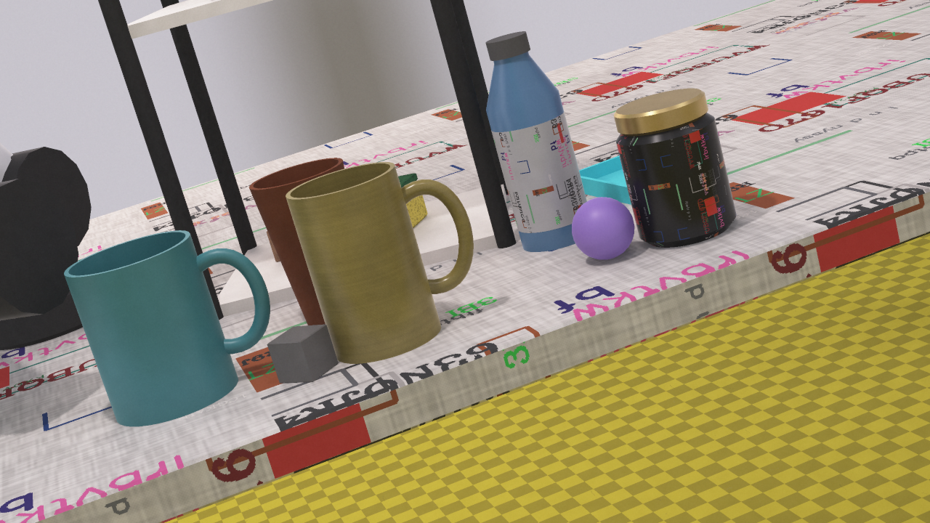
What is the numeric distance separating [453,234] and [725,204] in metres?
0.245

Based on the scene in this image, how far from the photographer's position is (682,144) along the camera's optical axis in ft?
3.062

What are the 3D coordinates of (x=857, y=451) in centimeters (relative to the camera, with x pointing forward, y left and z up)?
(239.1, -66.0, -31.9)

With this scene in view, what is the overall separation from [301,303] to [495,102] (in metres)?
0.199

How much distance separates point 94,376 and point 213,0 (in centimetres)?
29.3

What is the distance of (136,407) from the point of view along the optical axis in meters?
0.897

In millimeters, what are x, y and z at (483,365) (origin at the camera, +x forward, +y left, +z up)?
(860, -11, -63)

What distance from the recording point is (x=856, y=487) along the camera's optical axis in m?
2.273

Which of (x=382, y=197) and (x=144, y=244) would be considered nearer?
(x=382, y=197)

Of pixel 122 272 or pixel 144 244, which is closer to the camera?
pixel 122 272

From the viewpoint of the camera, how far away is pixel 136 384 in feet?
2.922

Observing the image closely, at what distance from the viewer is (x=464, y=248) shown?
0.920 metres

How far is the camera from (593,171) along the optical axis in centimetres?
119.5

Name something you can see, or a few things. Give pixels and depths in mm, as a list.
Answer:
- bottle (532, 146): 1014 mm

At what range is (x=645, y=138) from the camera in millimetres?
939

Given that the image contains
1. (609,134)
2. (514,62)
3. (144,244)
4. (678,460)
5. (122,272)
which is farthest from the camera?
(678,460)

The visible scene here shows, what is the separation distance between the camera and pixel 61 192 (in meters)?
1.196

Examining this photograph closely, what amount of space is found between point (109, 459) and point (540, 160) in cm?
36.6
